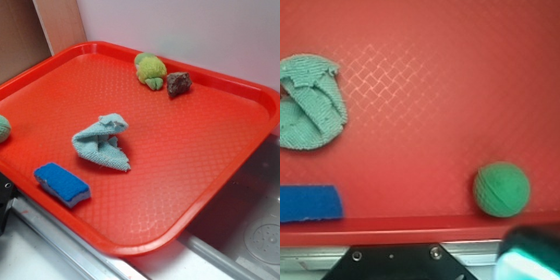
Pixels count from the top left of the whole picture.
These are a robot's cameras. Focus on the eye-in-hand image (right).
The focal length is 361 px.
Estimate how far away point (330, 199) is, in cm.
30.7
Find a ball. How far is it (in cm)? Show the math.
Pixel: (502, 190)
Opposite edges: (473, 190), (529, 190)
Apparent size = 529 - 473 = 56 px
Real size ≈ 4.6 cm
Distance = focal length * real size / apparent size = 361 * 4.6 / 56 = 29.7 cm
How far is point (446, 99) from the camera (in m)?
0.32
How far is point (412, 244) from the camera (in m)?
0.29
